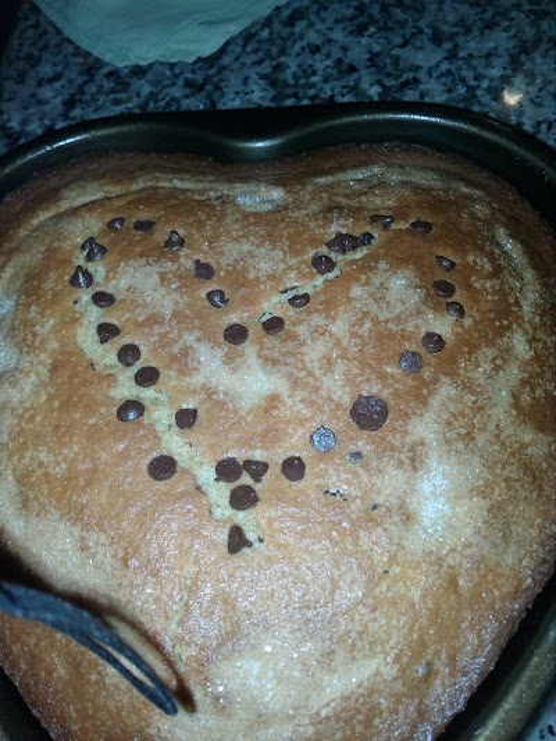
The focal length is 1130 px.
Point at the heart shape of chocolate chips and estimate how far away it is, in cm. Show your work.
Position in the image: (250, 335)
Endpoints: (103, 344), (462, 316)
Span in the image = √((462 − 103)² + (344 − 316)²) = 360 px
Actual span ≈ 14.0 cm
Distance = focal length × actual span ÷ span in the image = 1130 × 14.0 ÷ 360 = 43.9 cm
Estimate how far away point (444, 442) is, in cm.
42.4
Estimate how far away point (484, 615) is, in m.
0.421
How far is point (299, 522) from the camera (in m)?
0.413
